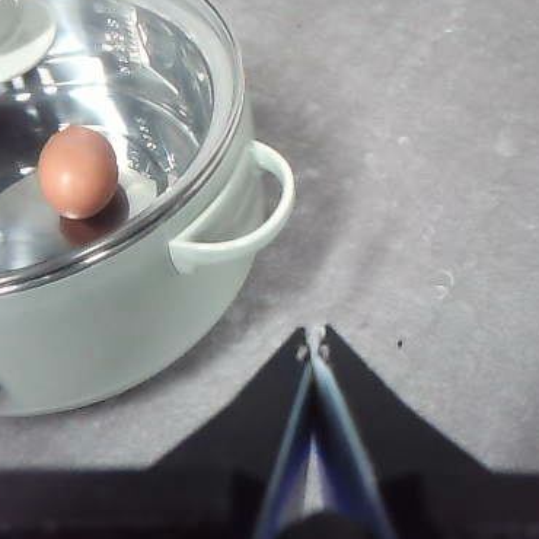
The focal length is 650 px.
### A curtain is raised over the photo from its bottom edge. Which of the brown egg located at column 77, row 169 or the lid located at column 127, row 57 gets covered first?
The brown egg

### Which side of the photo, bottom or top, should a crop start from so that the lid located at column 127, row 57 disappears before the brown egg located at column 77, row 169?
Top

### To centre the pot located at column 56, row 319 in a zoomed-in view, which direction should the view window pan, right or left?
Left

